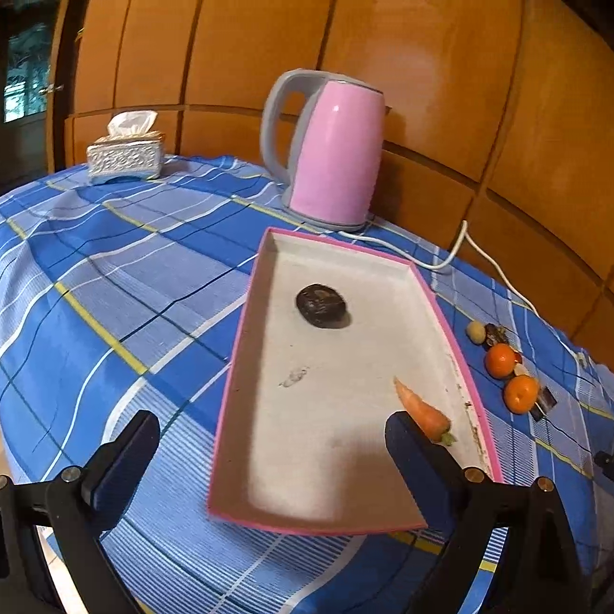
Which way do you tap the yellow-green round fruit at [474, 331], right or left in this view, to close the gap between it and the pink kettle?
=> left
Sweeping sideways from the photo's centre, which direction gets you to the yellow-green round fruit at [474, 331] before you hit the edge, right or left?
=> right
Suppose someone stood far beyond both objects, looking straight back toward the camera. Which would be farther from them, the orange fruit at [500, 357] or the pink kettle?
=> the orange fruit
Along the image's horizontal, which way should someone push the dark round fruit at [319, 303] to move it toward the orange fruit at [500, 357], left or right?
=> right
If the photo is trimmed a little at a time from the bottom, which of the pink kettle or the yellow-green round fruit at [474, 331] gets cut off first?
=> the yellow-green round fruit
